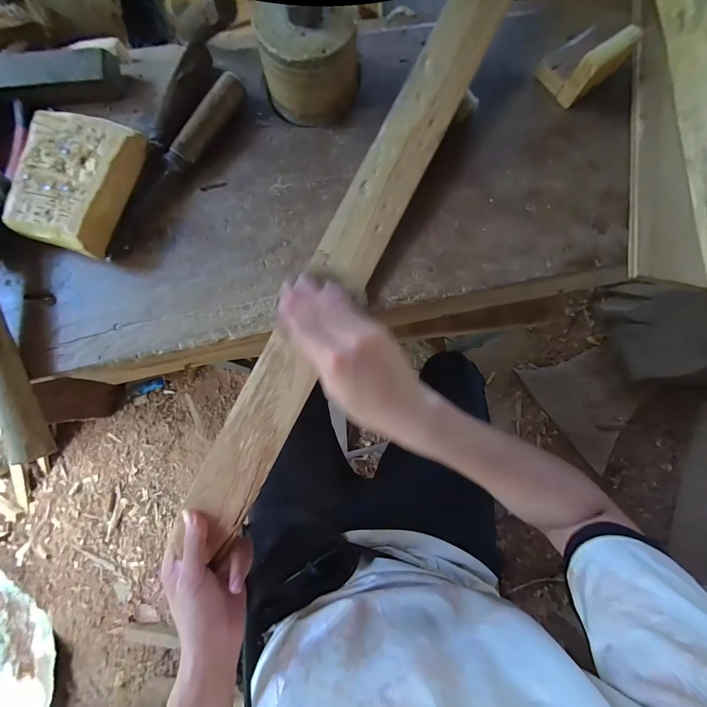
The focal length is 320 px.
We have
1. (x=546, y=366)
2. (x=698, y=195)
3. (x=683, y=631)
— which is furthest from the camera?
(x=546, y=366)

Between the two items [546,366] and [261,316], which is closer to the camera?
[261,316]

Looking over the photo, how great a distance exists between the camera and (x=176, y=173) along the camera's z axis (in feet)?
1.15

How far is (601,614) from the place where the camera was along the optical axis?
9.98 inches

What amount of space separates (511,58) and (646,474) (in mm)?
1208

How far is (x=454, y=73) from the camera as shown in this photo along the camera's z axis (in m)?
0.35

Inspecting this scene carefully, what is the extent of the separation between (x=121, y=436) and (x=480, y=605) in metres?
1.19

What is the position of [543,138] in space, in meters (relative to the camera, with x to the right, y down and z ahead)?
(0.224, -0.253, 0.382)

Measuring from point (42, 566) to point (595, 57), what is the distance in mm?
1895

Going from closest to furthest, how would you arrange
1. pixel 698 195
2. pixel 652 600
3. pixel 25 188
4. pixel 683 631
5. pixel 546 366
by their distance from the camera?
pixel 683 631 < pixel 652 600 < pixel 25 188 < pixel 698 195 < pixel 546 366

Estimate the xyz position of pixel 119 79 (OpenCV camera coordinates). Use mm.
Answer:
(-263, -308, 364)

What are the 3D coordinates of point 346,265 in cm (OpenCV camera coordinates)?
(-0.7, -9.1, 33.6)

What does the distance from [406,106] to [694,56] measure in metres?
0.32

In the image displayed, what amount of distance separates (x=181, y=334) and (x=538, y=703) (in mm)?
416

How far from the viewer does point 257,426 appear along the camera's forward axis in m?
0.33

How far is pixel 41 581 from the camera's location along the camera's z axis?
3.716 feet

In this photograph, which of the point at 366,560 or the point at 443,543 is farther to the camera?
the point at 443,543

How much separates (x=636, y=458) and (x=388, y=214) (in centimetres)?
124.6

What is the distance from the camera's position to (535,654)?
25.6 centimetres

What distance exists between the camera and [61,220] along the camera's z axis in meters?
0.31

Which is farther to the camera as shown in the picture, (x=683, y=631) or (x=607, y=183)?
(x=607, y=183)

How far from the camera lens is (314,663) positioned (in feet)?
0.92

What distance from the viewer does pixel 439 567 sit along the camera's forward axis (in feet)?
1.41
